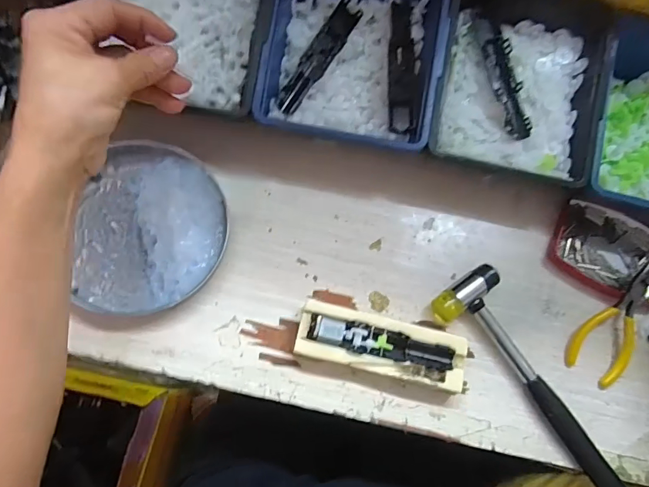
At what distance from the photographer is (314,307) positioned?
357 millimetres

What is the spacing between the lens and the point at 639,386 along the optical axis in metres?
0.386

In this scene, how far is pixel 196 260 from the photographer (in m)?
0.364

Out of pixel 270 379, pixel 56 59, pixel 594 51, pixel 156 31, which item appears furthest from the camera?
pixel 594 51

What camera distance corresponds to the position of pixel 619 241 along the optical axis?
1.404 feet

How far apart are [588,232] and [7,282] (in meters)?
0.458

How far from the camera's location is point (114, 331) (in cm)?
35.6

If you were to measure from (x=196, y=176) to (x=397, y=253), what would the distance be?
18.6 cm

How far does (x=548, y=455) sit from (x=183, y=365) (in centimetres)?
31.3

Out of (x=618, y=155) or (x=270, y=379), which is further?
(x=618, y=155)

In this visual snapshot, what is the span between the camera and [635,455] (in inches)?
14.47

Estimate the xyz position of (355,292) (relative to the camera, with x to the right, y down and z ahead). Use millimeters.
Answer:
(27, 44, 387)

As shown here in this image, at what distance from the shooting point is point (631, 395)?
1.253 ft

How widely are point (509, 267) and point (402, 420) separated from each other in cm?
17.4

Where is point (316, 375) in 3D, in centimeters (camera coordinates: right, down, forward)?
(-0.7, 11.0, 36.4)

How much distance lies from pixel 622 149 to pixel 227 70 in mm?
371

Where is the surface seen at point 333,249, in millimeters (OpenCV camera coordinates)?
(8, 6, 395)

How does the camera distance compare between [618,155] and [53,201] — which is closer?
[53,201]

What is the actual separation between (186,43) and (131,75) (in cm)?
14.6

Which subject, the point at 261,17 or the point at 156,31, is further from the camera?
the point at 261,17

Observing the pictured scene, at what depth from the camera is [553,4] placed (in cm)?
42.9

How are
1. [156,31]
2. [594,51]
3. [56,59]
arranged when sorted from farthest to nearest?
[594,51] > [156,31] > [56,59]

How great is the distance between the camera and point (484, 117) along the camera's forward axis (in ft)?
1.330
